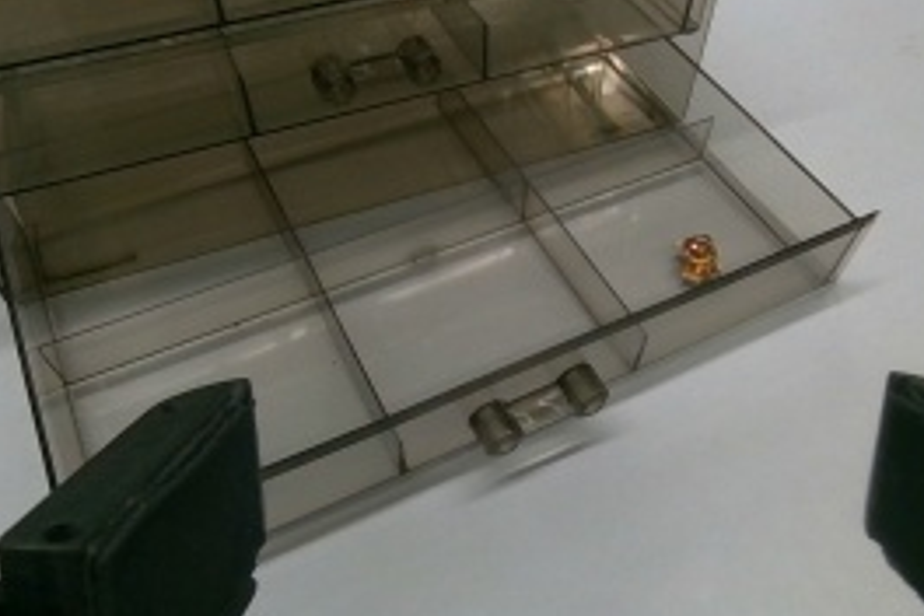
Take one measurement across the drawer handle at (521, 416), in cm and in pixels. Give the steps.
Real size ≈ 3.5 cm
Opposite edges: (476, 437), (600, 380)
Size in the image = √((600 - 476)² + (437 - 380)²) = 136 px
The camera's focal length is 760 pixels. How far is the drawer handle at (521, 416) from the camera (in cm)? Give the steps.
Depth = focal length × real size / size in the image = 760 × 3.5 / 136 = 19.6 cm
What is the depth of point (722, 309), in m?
0.214
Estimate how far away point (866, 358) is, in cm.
22.4
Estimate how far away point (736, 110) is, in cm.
24.8
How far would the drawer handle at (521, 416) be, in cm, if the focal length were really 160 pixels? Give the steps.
Depth = focal length × real size / size in the image = 160 × 3.5 / 136 = 4.1 cm
